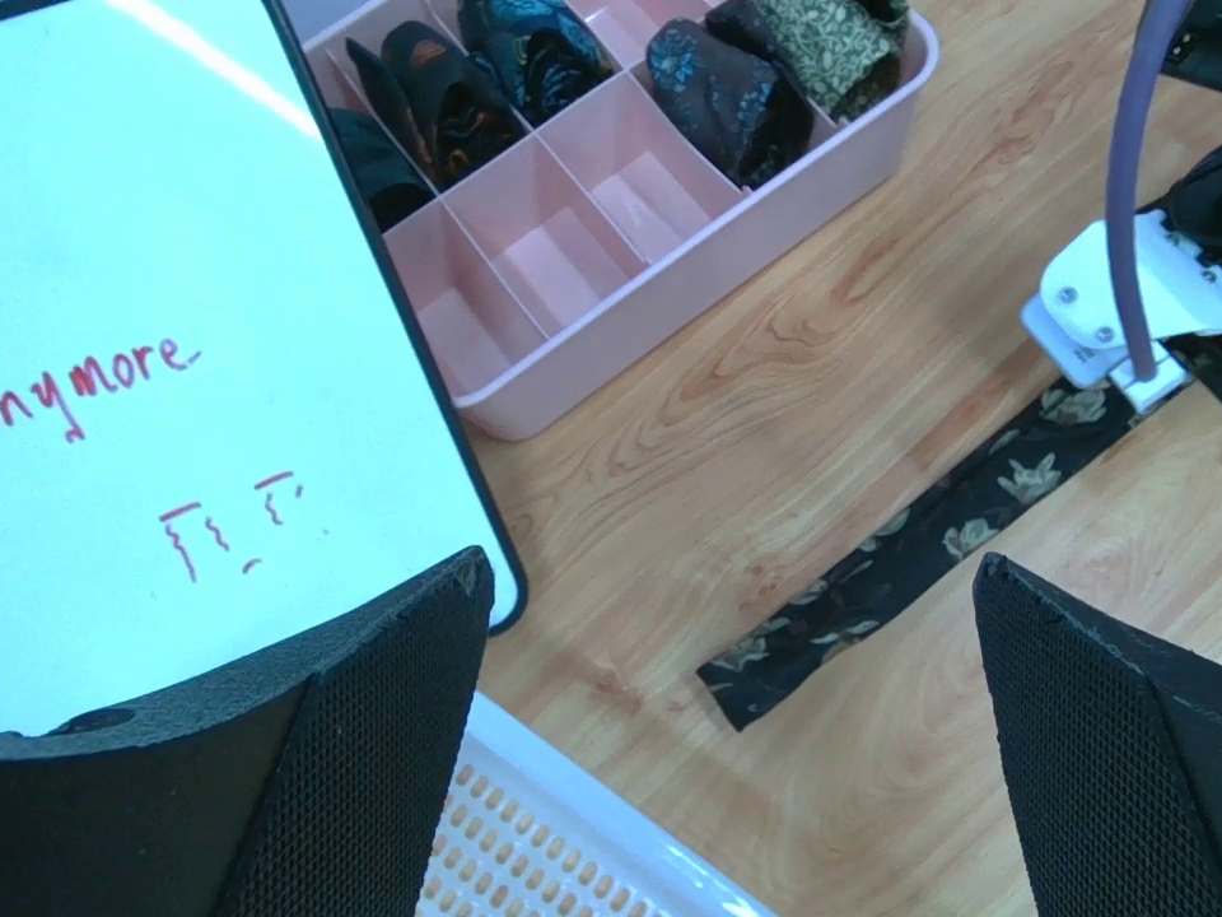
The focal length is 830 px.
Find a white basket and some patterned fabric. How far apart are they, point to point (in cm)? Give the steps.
White basket: pixel (550, 851), depth ~ 38.7 cm
Patterned fabric: pixel (1076, 422), depth ~ 41.7 cm
Offset in the image plane ~ 33.0 cm
Depth offset = 41.7 - 38.7 = 3.0 cm
Distance = sqrt(offset in the image plane**2 + depth offset**2) = sqrt(33.0**2 + 3.0**2) = 33.1 cm
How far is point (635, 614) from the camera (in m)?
0.420
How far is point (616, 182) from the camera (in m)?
0.483
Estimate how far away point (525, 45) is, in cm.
41.6
